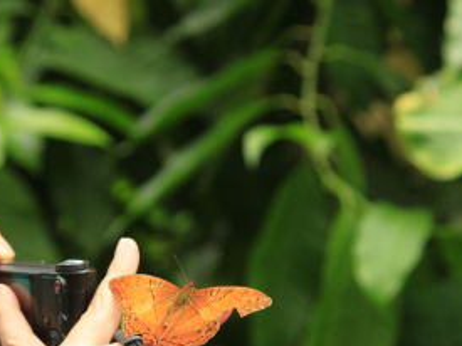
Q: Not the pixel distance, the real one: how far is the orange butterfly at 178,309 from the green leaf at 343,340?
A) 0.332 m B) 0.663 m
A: B) 0.663 m
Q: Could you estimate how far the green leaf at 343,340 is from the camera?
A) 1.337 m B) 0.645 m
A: A) 1.337 m
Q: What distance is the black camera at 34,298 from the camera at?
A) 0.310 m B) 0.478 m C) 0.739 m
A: C) 0.739 m
